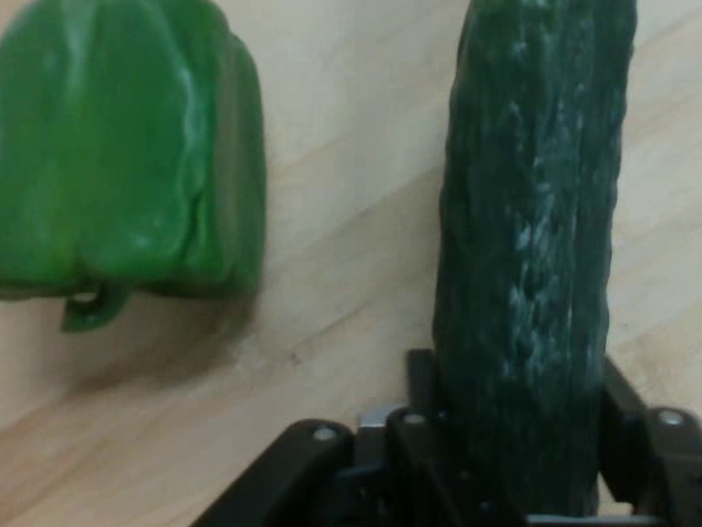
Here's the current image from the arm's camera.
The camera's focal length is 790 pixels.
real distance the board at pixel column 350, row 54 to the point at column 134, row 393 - 0.105 meters
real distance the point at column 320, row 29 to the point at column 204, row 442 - 0.112 meters
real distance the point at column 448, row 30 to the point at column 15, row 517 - 0.168 meters
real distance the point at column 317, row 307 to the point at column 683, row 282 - 0.095 meters
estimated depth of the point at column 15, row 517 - 0.209 meters
